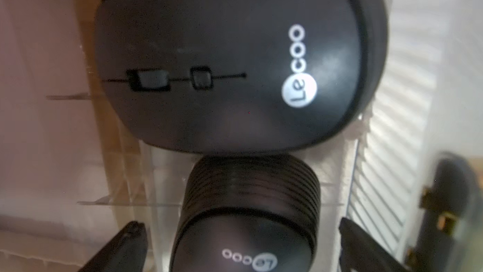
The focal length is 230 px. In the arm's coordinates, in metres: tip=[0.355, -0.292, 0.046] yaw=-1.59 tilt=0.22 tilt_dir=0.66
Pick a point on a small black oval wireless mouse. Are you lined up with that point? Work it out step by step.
Small black oval wireless mouse: pixel (204, 81)
Where the gripper would land: (239, 235)
Offset right in the picture ≈ -0.009 m
Offset up in the picture ≈ 0.061 m
Picture right, in the arm's axes = (cos(yaw), sin(yaw)) = (cos(-1.59), sin(-1.59)) = (-0.019, -1.000)
Picture up, in the arm's axes = (-sin(yaw), cos(yaw)) = (1.000, -0.019)
Move = offset right × picture right + offset up × picture up = -0.009 × (-0.019, -1.000) + 0.061 × (1.000, -0.019) = (0.061, 0.008) m
New position = tip + move = (0.355, -0.292) + (0.061, 0.008) = (0.416, -0.284) m
Length of the move = √(0.061² + 0.008²) = 0.062 m
Lined up (within 0.02 m)? 0.062 ≥ 0.02, so no
